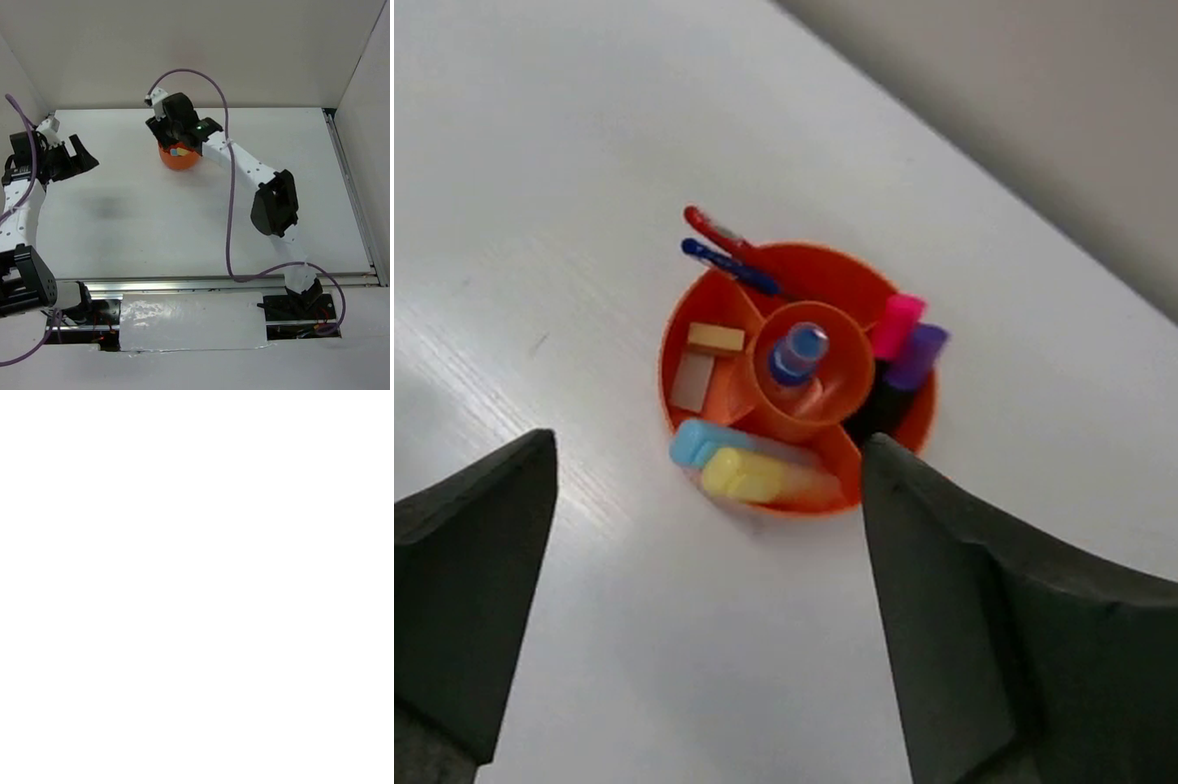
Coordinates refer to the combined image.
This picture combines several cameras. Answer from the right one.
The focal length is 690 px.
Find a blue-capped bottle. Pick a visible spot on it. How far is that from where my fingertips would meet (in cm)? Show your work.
Where the fingertips would meet: at (706, 447), depth ≈ 14.9 cm
Blue-capped bottle: at (799, 350), depth ≈ 30.2 cm
Forward = object depth − fingertip depth = 30.2 − 14.9 = 15.3 cm
Right of the fingertips ≈ 3.5 cm
Down from the fingertips ≈ -2.3 cm
Straight-line distance = √(forward² + right² + down²) = √(15.3² + 3.5² + (-2.3)²) = 15.9 cm
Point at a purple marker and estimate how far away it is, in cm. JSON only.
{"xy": [921, 352], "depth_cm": 35.8}
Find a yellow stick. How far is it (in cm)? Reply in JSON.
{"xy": [744, 475], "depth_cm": 32.0}
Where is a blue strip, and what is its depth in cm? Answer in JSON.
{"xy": [698, 445], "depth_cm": 32.1}
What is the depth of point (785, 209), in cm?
49.4
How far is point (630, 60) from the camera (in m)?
0.510
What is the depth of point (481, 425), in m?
0.430
